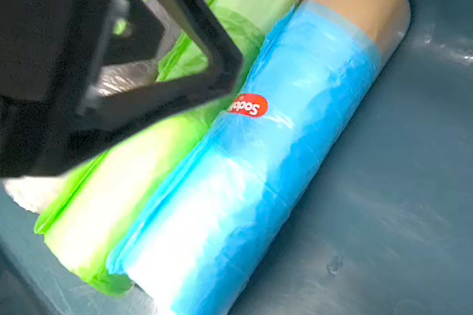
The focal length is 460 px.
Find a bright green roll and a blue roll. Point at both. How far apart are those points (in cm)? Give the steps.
Bright green roll: at (88, 222), depth ≈ 18.6 cm
Blue roll: at (196, 242), depth ≈ 16.5 cm
Difference across the image ≈ 4.8 cm
Depth difference = 18.6 - 16.5 = 2.1 cm
Total distance = √(difference across the image² + depth difference²) = √(4.8² + 2.1²) = 5.2 cm
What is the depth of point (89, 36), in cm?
9.6
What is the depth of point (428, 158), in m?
0.191
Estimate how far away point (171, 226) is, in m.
0.169
